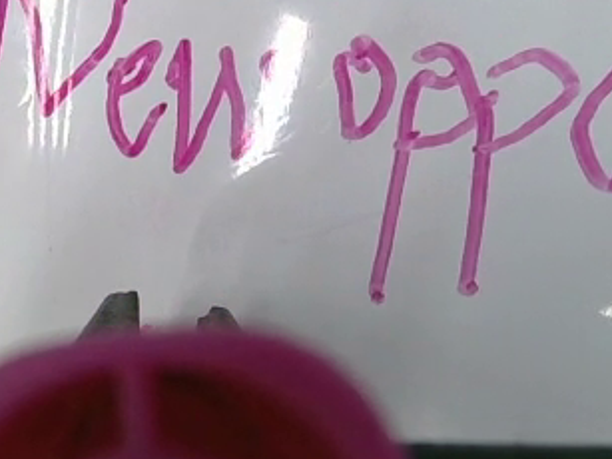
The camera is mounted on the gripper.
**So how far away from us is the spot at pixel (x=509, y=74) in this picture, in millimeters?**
150 millimetres

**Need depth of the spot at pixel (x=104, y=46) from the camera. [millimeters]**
162 millimetres

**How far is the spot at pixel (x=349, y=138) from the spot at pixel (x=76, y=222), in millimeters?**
65 millimetres

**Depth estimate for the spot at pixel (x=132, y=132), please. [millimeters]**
166 millimetres

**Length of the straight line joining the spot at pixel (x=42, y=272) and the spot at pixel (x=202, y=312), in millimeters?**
41 millimetres

